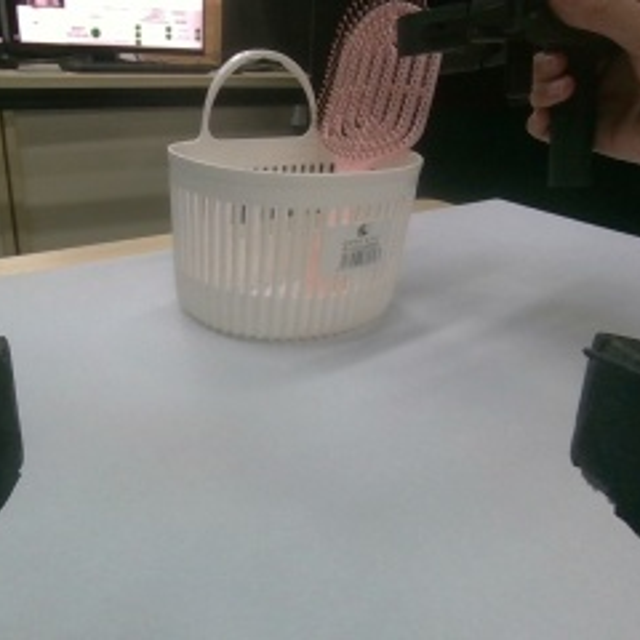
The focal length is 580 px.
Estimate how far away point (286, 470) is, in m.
0.241
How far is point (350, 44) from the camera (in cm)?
35.7
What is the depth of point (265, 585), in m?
0.191
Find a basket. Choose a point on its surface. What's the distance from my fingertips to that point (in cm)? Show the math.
Where the fingertips would meet: pixel (288, 358), depth ≈ 11.4 cm
Basket: pixel (289, 228), depth ≈ 30.6 cm
Forward = object depth - fingertip depth = 30.6 - 11.4 = 19.2 cm
Right of the fingertips ≈ 1.7 cm
Down from the fingertips ≈ -5.6 cm
Straight-line distance = √(forward² + right² + down²) = √(19.2² + 1.7² + (-5.6)²) = 20.1 cm
